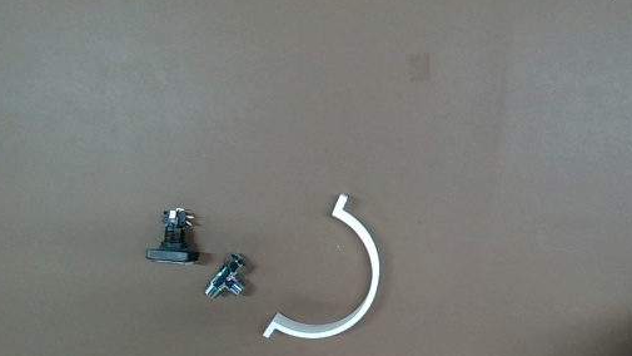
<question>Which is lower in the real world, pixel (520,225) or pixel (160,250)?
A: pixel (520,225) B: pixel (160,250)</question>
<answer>A</answer>
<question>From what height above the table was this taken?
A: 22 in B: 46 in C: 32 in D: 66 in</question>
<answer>A</answer>
